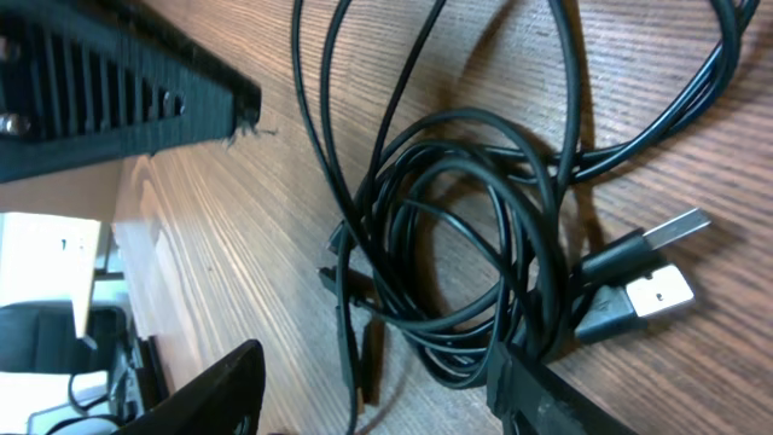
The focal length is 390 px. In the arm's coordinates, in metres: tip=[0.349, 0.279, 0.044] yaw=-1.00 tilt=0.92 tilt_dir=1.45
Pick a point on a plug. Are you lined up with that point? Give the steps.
Plug: at (634, 284)
Where the gripper would land if it went straight down: (492, 333)
Error right in the picture ≈ 0.042 m
Error up in the picture ≈ 0.018 m
Picture right, in the arm's axes = (cos(yaw), sin(yaw)) = (cos(-1.00), sin(-1.00)) = (0.540, -0.841)
Picture up, in the arm's axes = (-sin(yaw), cos(yaw)) = (0.841, 0.540)
Move = error right × picture right + error up × picture up = 0.042 × (0.540, -0.841) + 0.018 × (0.841, 0.540) = (0.038, -0.026) m
Target = tip + move = (0.349, 0.279) + (0.038, -0.026) = (0.387, 0.253) m
Distance to move = √(0.038² + (-0.026)²) = 0.046 m
Lined up (within 0.02 m)? 0.046 ≥ 0.02, so no
